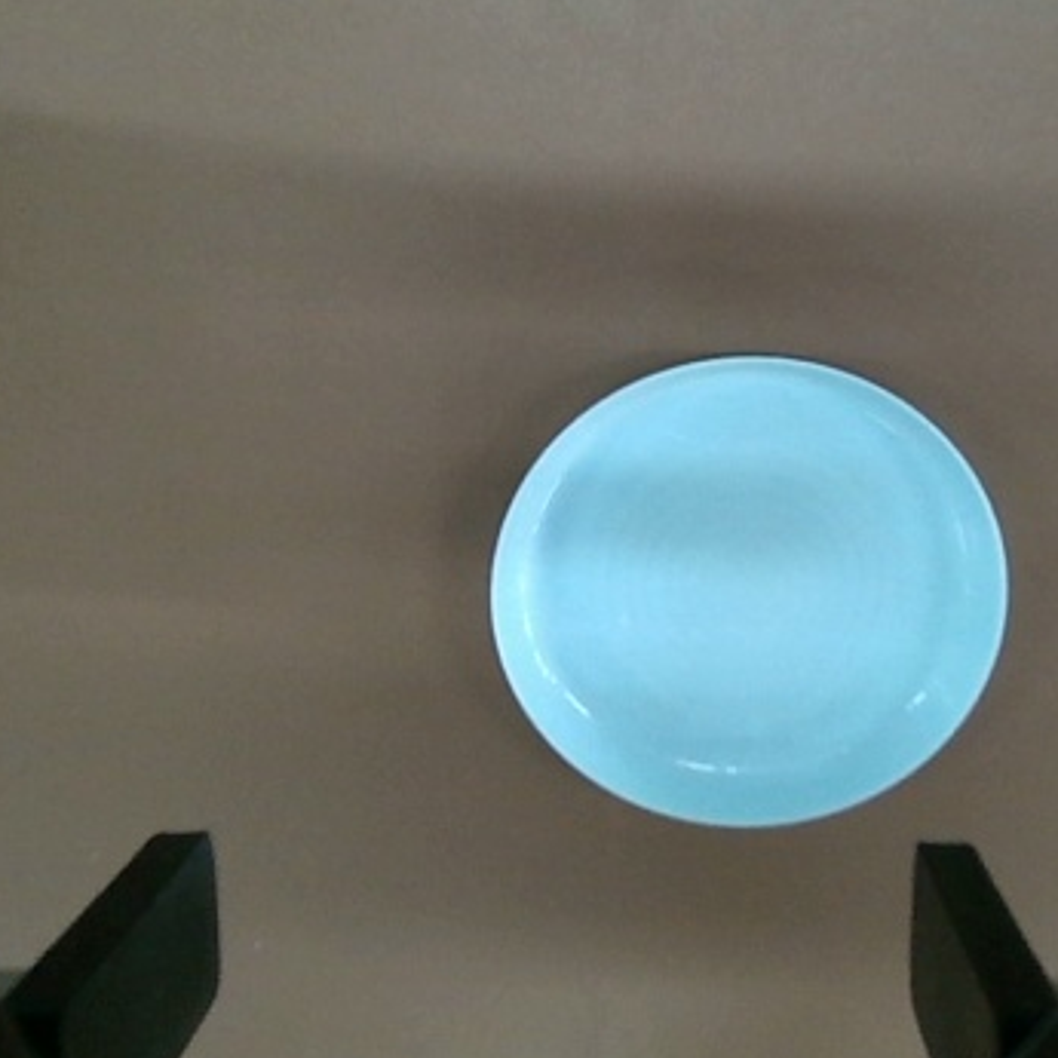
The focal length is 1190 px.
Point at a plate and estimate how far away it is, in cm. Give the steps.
Location: (752, 565)
Edge pixels: (492, 590), (1004, 590)
Span in pixels = 1004 - 492 = 512 px
Actual span ~ 18.3 cm
Distance = focal length * actual span / span in pixels = 1190 * 18.3 / 512 = 42.5 cm
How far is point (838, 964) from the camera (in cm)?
49.8
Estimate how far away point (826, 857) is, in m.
0.483
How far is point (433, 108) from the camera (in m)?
0.395
